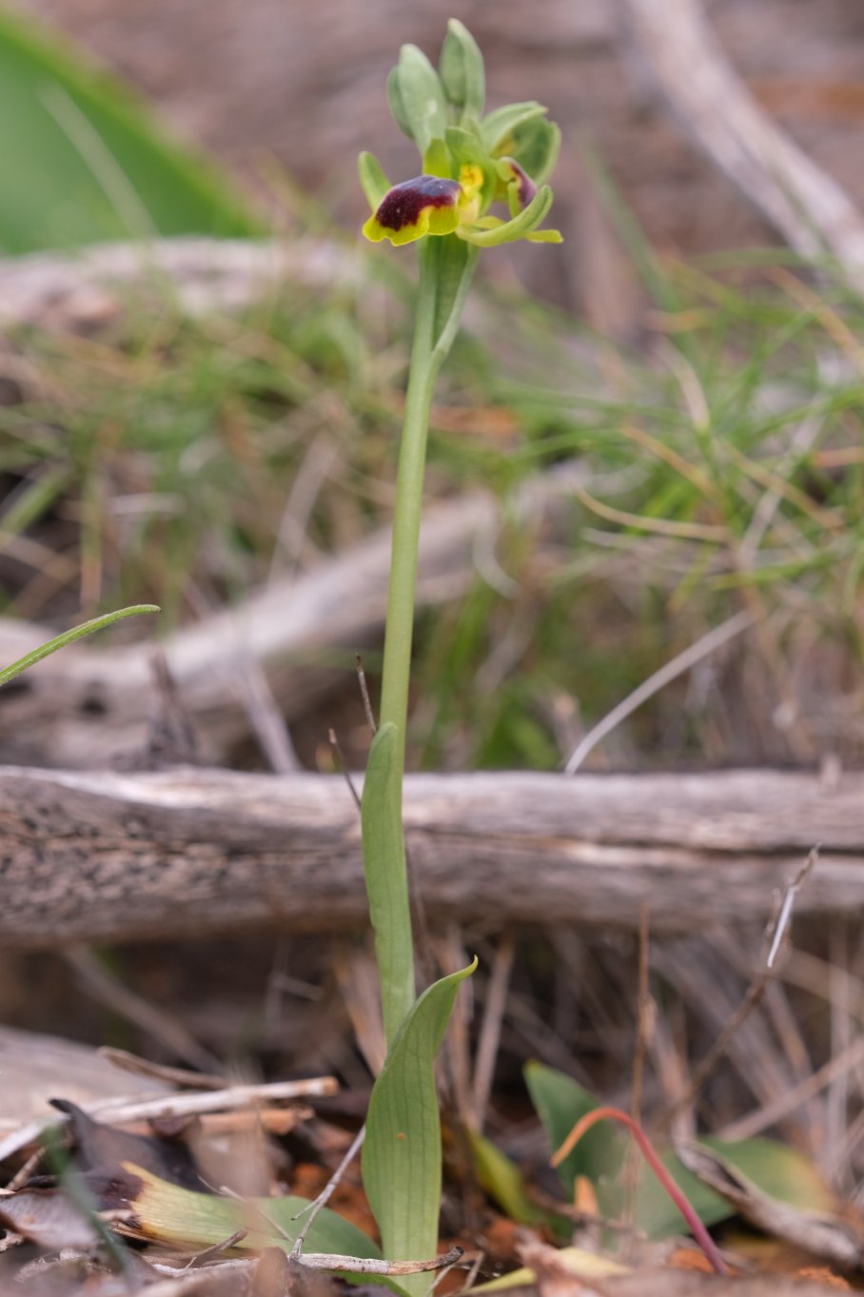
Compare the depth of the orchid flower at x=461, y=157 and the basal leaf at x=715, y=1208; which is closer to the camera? The orchid flower
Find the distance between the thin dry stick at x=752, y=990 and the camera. 0.23 meters
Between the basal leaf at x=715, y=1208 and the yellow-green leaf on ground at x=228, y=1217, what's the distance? 0.07 meters
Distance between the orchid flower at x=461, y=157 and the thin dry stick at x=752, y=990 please 0.12 meters
